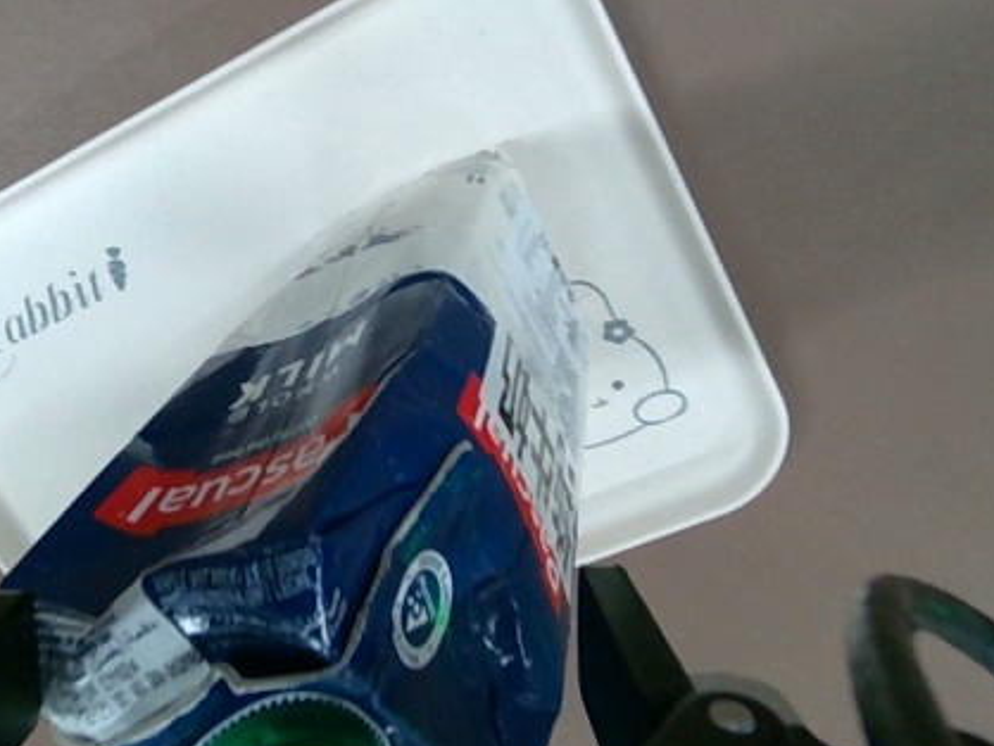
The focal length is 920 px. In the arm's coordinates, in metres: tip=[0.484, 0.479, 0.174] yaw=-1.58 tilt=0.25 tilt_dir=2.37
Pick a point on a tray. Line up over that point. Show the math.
Tray: pixel (317, 150)
Where the gripper would land: (306, 583)
Offset right in the image ≈ -0.033 m
Offset up in the image ≈ 0.046 m
Image right, in the arm's axes = (cos(yaw), sin(yaw)) = (cos(-1.58), sin(-1.58)) = (-0.009, -1.000)
Image up, in the arm's axes = (-sin(yaw), cos(yaw)) = (1.000, -0.009)
Move = offset right * image right + offset up * image up = -0.033 * (-0.009, -1.000) + 0.046 * (1.000, -0.009) = (0.046, 0.033) m
New position = tip + move = (0.484, 0.479) + (0.046, 0.033) = (0.530, 0.512) m
Distance to move = sqrt(0.046^2 + 0.033^2) = 0.057 m
Lined up to begin with (within 0.02 m)? 0.057 >= 0.02, so no
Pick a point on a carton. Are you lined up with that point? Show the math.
Carton: pixel (362, 557)
Where the gripper would land: (306, 583)
Offset right in the image ≈ 0.015 m
Offset up in the image ≈ 0.025 m
Image right, in the arm's axes = (cos(yaw), sin(yaw)) = (cos(-1.58), sin(-1.58)) = (-0.009, -1.000)
Image up, in the arm's axes = (-sin(yaw), cos(yaw)) = (1.000, -0.009)
Move = offset right * image right + offset up * image up = 0.015 * (-0.009, -1.000) + 0.025 * (1.000, -0.009) = (0.025, -0.015) m
New position = tip + move = (0.484, 0.479) + (0.025, -0.015) = (0.509, 0.464) m
Distance to move = sqrt(0.025^2 + (-0.015)^2) = 0.029 m
Lined up (within 0.02 m)? 0.029 >= 0.02, so no
